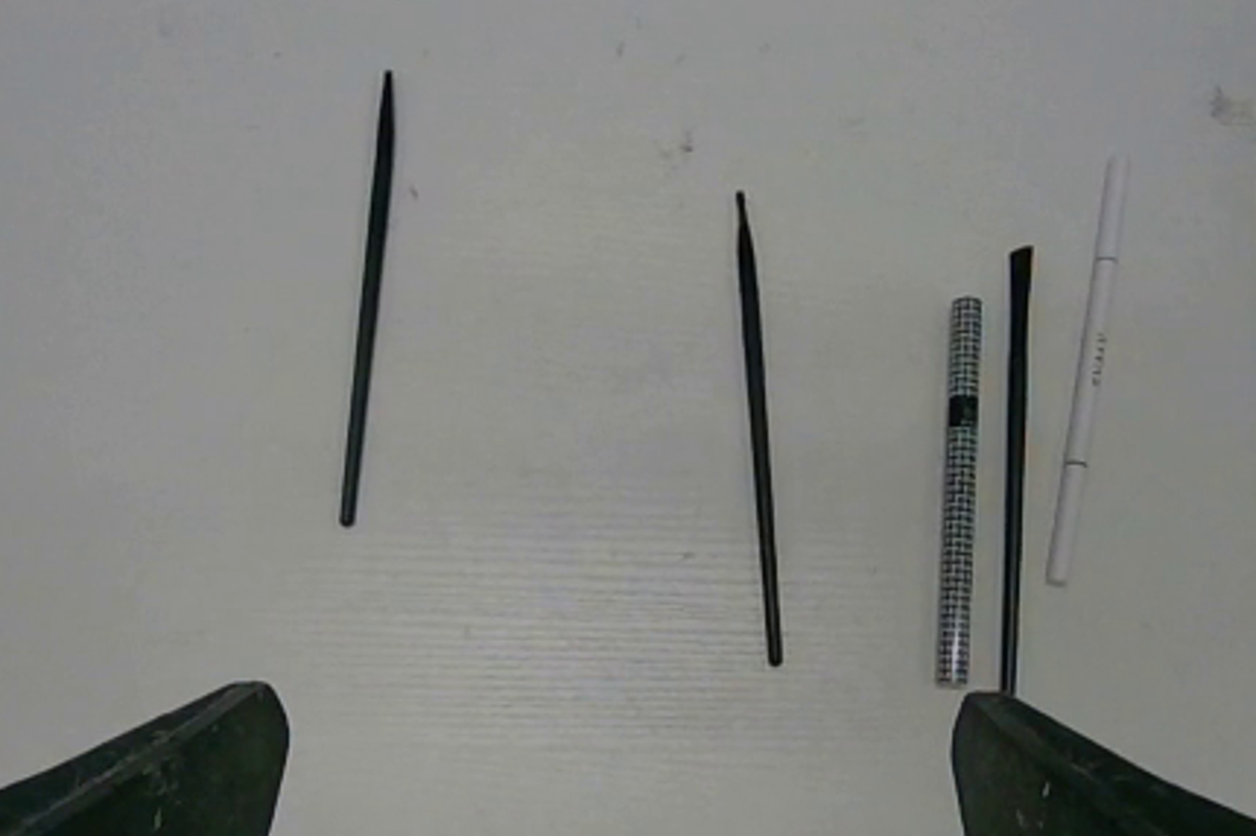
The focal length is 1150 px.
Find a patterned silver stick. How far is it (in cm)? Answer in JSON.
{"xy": [968, 314], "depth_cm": 37.6}
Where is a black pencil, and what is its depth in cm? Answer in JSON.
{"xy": [384, 138], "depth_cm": 39.3}
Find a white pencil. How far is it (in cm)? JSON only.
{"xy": [1090, 363], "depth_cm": 37.8}
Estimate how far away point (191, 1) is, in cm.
40.3
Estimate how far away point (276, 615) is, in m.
0.364
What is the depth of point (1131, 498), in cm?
37.2
